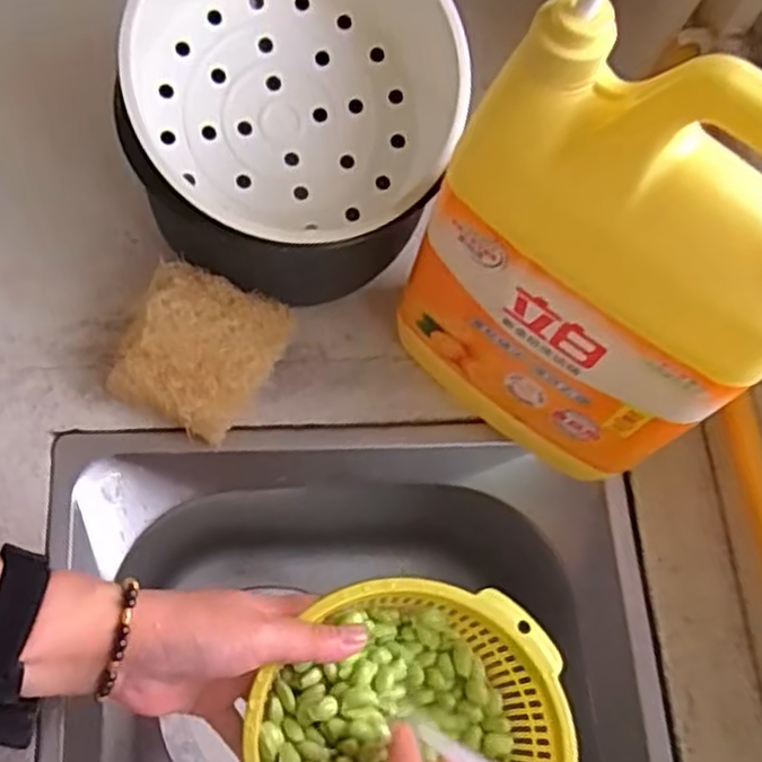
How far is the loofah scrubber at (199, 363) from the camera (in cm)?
50.9
